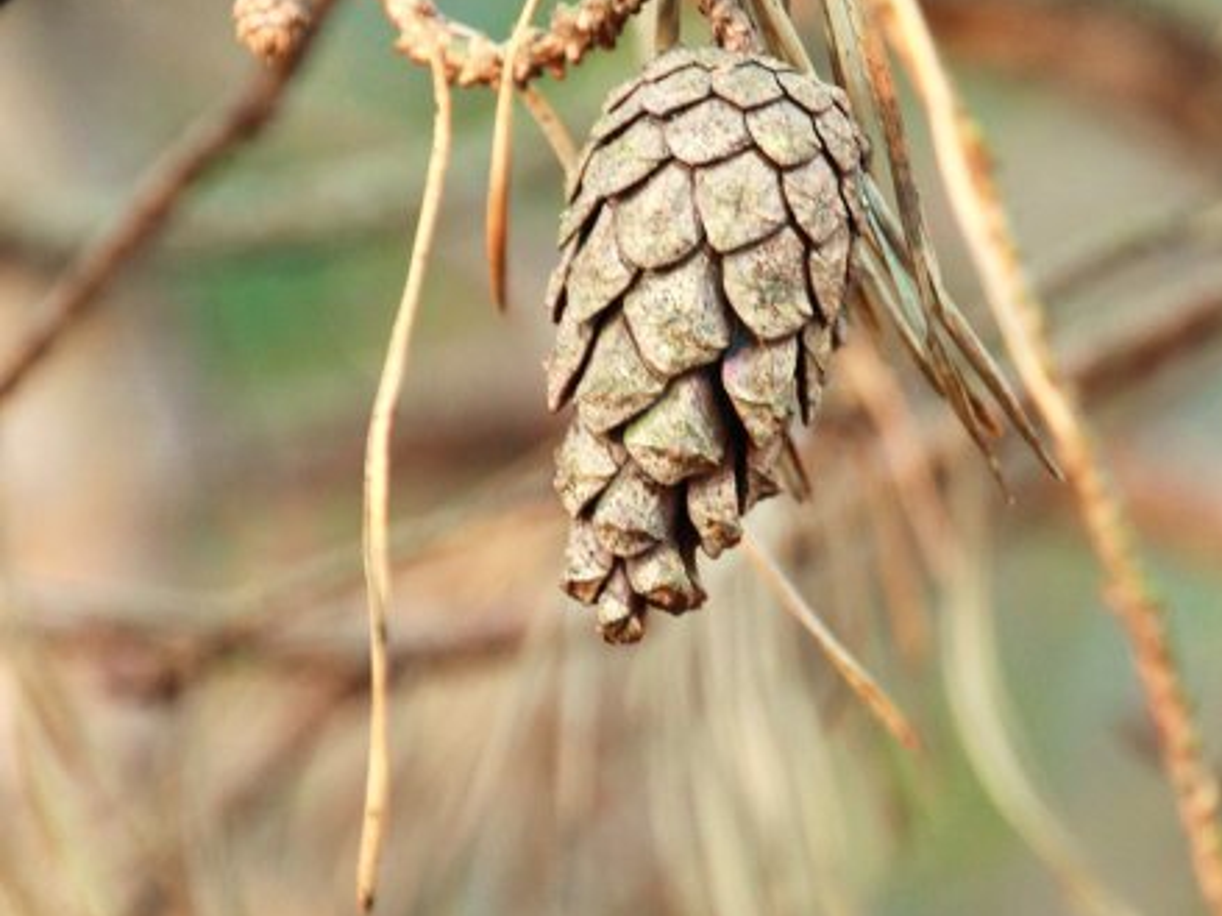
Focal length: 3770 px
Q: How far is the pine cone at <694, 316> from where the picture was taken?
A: approx. 25 centimetres
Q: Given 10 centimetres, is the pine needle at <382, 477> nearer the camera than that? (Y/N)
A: N
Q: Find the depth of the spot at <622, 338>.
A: approx. 25 centimetres
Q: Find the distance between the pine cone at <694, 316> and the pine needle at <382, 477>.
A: approx. 4 centimetres
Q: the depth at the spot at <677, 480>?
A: approx. 25 centimetres
